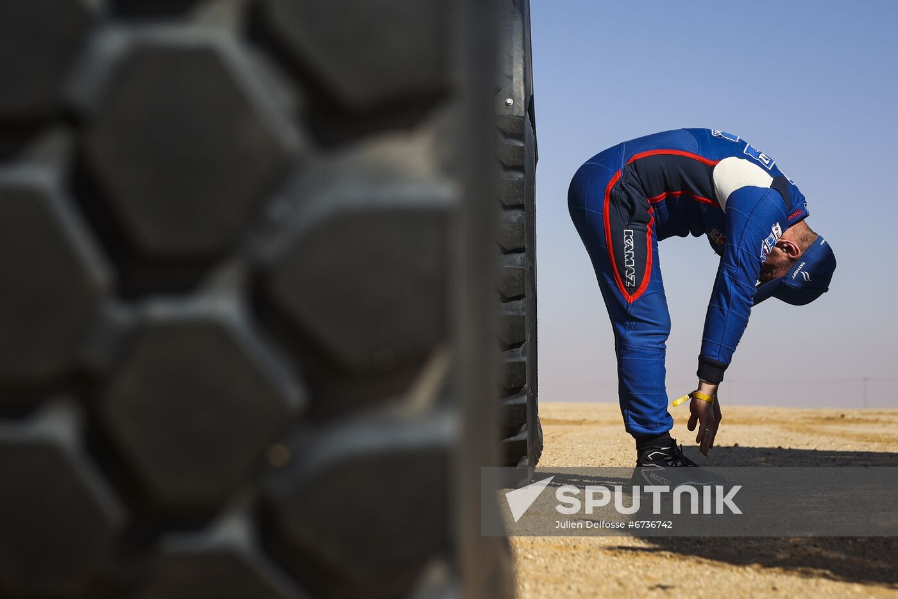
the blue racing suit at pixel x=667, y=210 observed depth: 3627 mm
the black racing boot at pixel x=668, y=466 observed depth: 3492 mm
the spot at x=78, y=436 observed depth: 1566 mm
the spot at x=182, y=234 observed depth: 1556 mm
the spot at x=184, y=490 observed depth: 1564 mm
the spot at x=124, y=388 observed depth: 1558 mm
